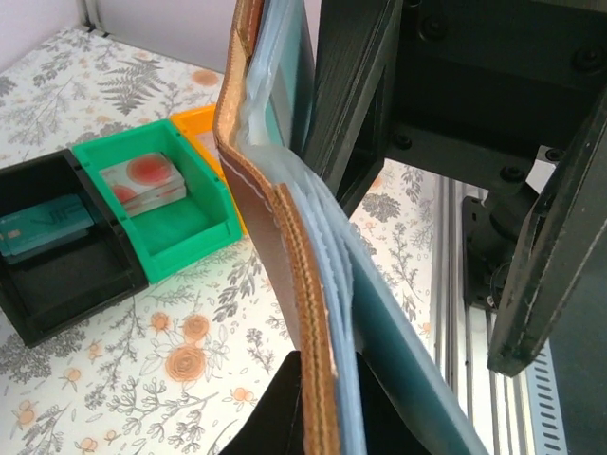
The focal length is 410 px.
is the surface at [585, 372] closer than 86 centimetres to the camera yep
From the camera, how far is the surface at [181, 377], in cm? 42.3 centimetres
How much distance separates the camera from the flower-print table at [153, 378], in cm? 41.8 centimetres
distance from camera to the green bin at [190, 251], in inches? 18.5 inches
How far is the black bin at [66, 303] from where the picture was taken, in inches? 15.9 inches
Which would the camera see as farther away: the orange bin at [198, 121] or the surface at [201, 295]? the orange bin at [198, 121]
